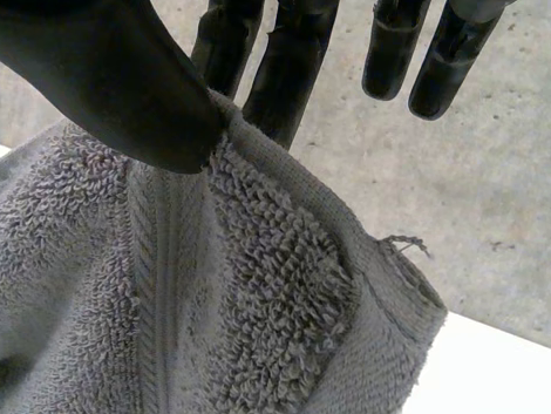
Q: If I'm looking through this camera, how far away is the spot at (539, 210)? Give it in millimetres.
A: about 595 mm
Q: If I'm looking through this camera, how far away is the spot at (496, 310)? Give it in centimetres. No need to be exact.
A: about 63 cm
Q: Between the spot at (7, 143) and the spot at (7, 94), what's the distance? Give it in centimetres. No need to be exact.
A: about 10 cm
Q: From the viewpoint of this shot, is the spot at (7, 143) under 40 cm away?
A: no
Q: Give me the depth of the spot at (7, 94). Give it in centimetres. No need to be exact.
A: about 89 cm
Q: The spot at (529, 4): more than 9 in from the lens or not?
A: yes
